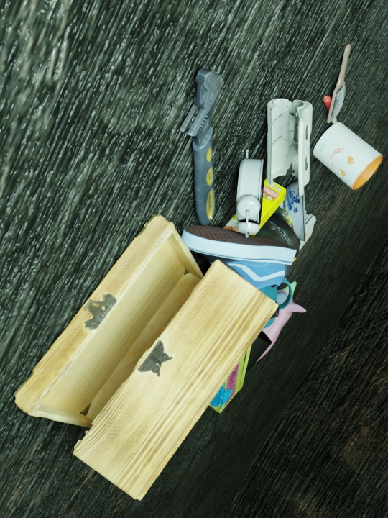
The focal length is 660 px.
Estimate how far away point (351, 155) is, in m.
1.20
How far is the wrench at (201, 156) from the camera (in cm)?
80.6
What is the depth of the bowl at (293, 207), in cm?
121.3
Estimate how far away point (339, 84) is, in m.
1.11
